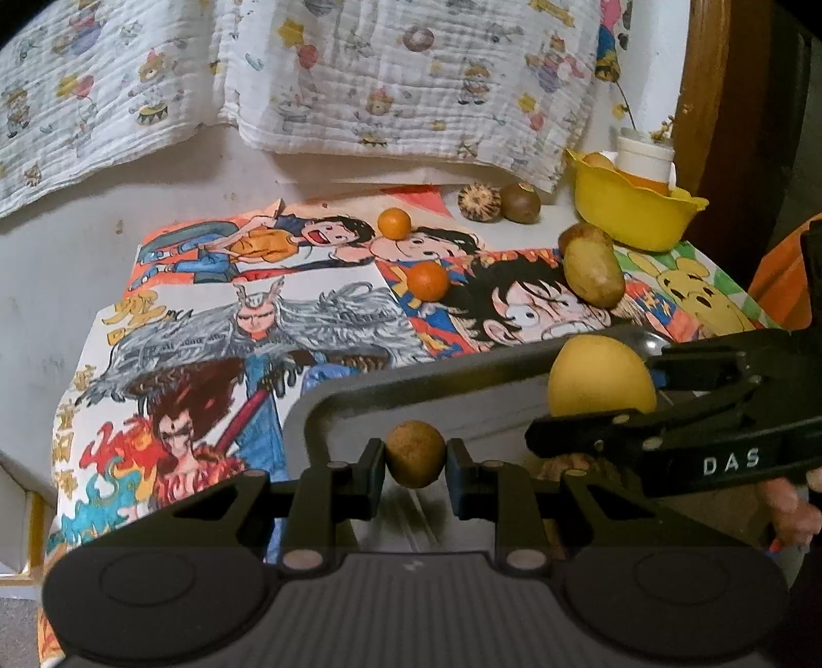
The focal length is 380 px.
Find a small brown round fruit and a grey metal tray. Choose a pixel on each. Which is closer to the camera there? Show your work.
Small brown round fruit: pixel (415, 453), depth ~ 13.8 cm
Grey metal tray: pixel (360, 391), depth ~ 20.7 cm
Compare the depths: 13.8 < 20.7
Closer: small brown round fruit
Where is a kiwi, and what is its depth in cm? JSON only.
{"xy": [520, 203], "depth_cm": 44.2}
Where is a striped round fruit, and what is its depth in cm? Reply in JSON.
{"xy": [475, 203], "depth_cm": 42.9}
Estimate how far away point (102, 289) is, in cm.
36.1
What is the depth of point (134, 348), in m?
0.207
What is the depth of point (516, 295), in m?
0.317
